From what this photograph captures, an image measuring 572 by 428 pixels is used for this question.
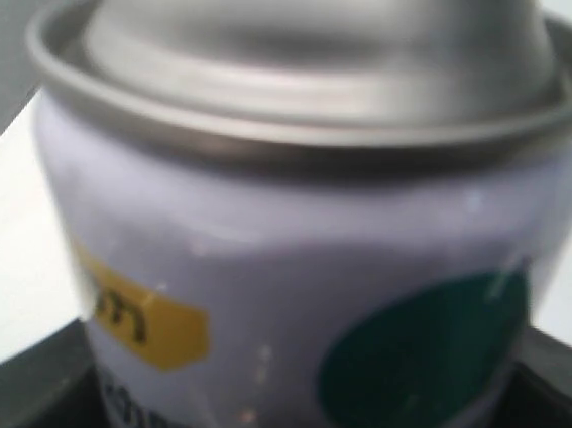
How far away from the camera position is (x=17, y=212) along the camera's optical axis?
380 mm

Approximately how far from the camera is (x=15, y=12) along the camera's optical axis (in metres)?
0.61

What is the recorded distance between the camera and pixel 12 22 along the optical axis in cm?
61.3

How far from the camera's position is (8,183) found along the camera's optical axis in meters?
0.40

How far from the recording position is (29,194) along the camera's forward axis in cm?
38.2

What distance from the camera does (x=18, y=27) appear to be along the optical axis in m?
0.62

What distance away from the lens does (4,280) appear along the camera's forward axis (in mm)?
359

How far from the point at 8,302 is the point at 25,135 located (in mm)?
144

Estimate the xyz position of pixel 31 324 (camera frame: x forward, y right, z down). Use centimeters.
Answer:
(33.2, -16.7, 7.2)

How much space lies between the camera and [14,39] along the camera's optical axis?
2.054 ft

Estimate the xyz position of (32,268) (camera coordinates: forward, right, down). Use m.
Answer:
(0.352, -0.177, 0.038)

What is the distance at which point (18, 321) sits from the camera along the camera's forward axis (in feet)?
1.11

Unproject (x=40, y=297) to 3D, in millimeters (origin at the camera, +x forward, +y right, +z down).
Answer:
(338, -164, 56)
